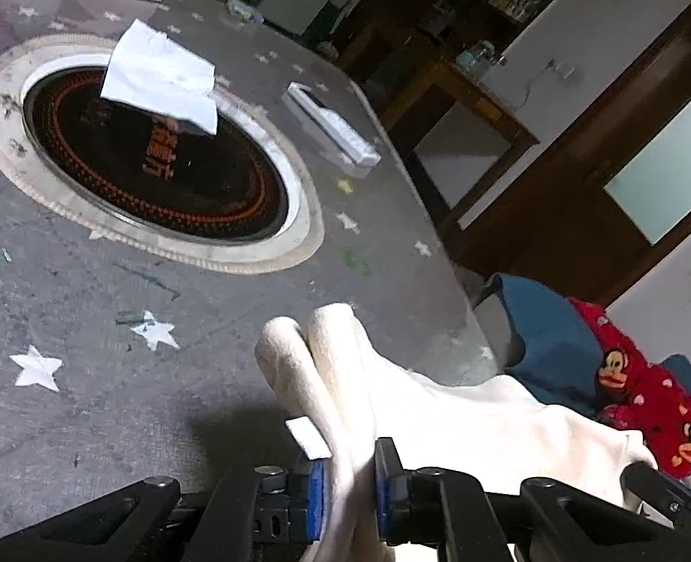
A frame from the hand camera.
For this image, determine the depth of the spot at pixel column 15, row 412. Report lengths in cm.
16.5 centimetres.
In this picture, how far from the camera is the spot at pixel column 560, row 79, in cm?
237.8 centimetres.
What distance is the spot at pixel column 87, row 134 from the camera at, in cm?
32.4 centimetres.
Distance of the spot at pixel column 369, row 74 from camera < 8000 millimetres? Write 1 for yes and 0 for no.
1
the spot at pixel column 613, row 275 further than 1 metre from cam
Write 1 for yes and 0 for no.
1
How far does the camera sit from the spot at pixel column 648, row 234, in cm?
204.7 centimetres.
